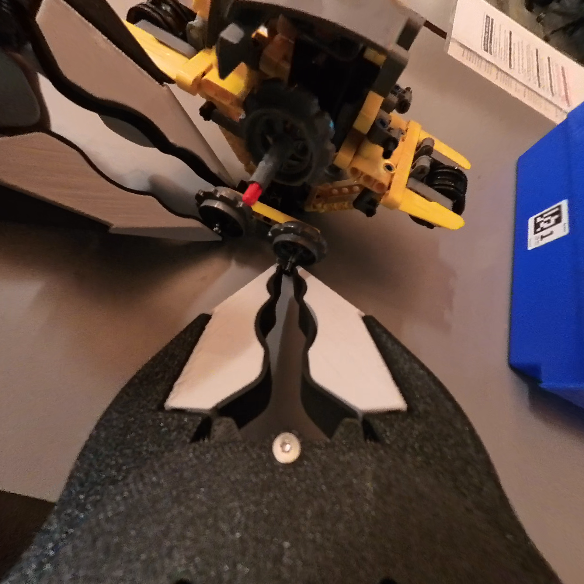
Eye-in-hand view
Looking at the point at (481, 370) and the printed sheet at pixel (518, 60), the one further back is the printed sheet at pixel (518, 60).
In camera coordinates, the blue box at pixel (550, 284) has a depth of 20 cm.
Measured in 3D, the distance from the printed sheet at pixel (518, 60) to the blue box at pixel (550, 284) is 43 cm.
